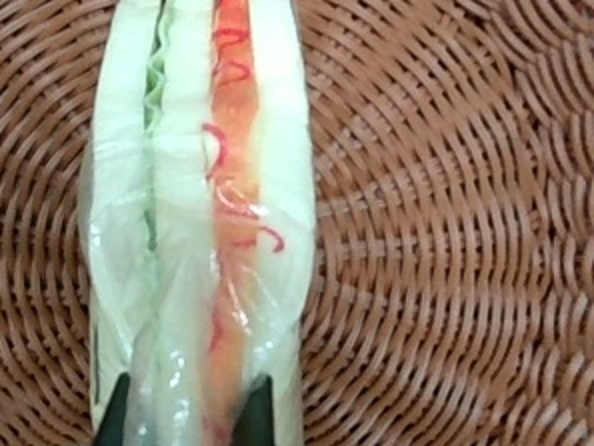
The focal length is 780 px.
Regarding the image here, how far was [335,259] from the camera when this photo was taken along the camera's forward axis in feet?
0.798

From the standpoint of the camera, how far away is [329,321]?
0.809 ft

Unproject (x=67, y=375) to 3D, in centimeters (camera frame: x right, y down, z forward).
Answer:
(-7.2, 4.7, 24.4)

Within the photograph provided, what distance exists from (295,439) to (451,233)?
0.350ft

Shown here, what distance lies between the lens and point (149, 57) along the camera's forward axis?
6.76 inches

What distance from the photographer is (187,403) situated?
145 millimetres

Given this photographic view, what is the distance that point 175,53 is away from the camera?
17.1 cm

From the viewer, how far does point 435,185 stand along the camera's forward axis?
240mm

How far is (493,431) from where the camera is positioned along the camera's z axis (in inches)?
10.06

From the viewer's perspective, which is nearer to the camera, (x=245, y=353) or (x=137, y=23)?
(x=245, y=353)

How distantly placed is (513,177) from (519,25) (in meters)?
0.047

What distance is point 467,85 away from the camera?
0.236 m

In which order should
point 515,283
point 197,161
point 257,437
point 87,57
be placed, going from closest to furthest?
point 257,437, point 197,161, point 87,57, point 515,283

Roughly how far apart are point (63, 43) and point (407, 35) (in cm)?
10.4

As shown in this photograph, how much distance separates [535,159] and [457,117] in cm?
2.8

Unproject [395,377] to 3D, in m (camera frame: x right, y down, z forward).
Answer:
(0.031, 0.048, 0.251)

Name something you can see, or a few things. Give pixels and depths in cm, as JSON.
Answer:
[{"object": "sandwich", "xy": [205, 197], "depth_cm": 15.8}]

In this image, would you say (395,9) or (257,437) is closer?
(257,437)
